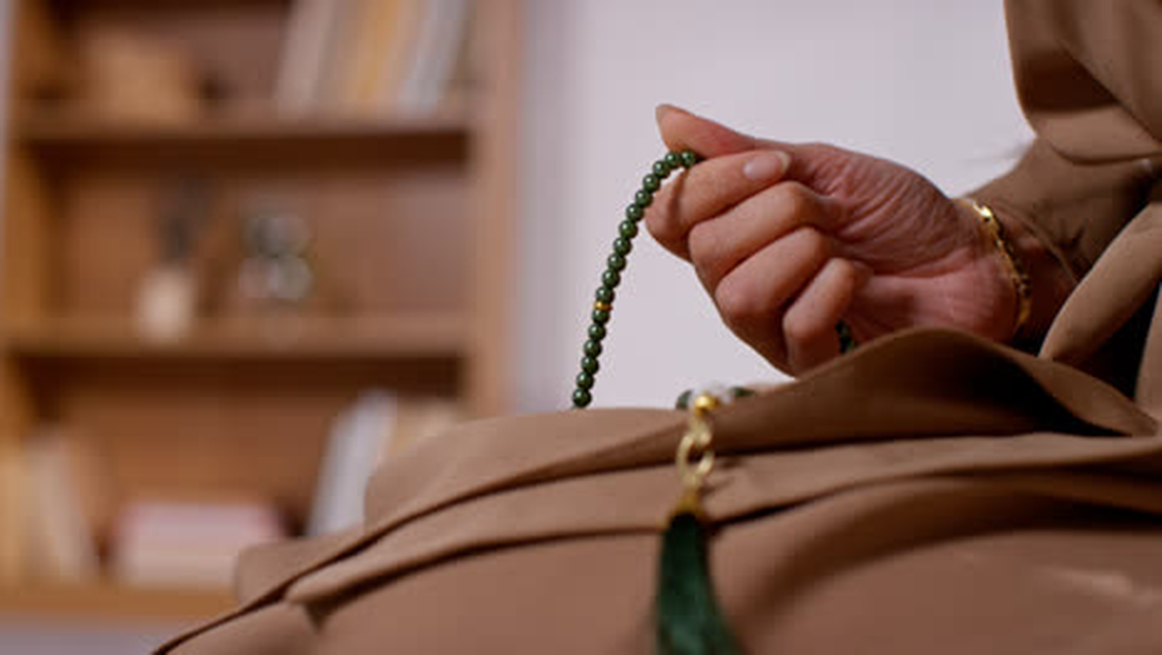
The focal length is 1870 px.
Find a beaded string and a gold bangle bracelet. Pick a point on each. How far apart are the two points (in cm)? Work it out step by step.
Beaded string: pixel (619, 269), depth: about 55.8 cm
Gold bangle bracelet: pixel (1009, 261), depth: about 60.3 cm
Gap in the image plane: about 12.7 cm
Depth gap = 60.3 - 55.8 = 4.5 cm
Total distance = sqrt(gap in the image plane^2 + depth gap^2) = sqrt(12.7^2 + 4.5^2) = 13.5 cm
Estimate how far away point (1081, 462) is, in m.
0.481
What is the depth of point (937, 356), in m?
0.491
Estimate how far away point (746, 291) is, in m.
0.567
